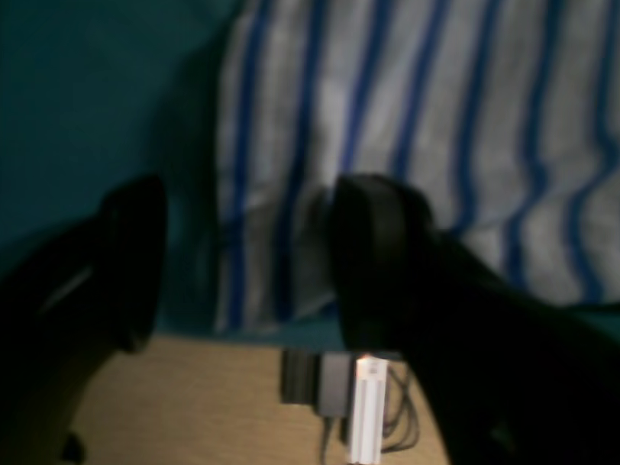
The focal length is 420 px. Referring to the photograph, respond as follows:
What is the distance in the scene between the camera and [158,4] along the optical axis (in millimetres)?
124

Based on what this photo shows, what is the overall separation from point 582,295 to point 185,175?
121mm

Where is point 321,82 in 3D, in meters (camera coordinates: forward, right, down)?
(0.116, 0.003, -0.041)

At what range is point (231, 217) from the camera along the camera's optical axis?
0.12m

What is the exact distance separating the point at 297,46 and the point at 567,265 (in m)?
0.10

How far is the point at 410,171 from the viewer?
0.418ft

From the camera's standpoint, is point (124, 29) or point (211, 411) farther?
point (211, 411)

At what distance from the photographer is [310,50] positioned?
116 millimetres

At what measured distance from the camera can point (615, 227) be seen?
132mm

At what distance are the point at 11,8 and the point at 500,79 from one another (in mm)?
151

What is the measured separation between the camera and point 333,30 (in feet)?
0.38

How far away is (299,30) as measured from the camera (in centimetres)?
11.7

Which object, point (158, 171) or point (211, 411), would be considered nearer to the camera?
point (158, 171)

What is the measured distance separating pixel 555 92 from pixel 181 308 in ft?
0.42

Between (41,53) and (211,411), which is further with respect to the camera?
(211,411)

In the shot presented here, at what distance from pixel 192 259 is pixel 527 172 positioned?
104mm

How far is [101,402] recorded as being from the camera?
2.891ft

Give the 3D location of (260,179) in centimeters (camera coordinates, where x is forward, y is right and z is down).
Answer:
(12.1, -1.5, -1.5)

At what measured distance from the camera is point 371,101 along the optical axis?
121 millimetres

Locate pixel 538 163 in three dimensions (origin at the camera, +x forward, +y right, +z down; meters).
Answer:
(0.130, 0.066, -0.020)

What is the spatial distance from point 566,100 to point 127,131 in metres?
0.13
